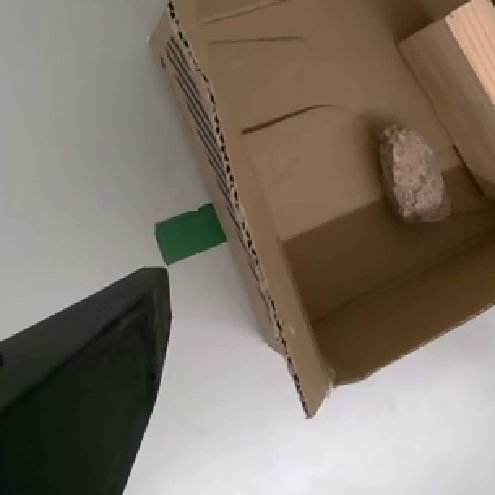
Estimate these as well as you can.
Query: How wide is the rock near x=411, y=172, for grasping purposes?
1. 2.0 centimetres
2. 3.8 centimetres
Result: 2
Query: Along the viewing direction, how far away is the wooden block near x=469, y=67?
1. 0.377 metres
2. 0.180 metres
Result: 1
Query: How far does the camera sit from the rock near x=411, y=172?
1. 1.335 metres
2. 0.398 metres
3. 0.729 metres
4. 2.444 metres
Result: 2
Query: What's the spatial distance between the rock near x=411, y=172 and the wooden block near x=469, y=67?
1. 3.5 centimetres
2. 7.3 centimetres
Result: 2
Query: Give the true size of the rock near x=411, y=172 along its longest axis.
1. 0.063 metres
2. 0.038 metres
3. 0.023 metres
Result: 1
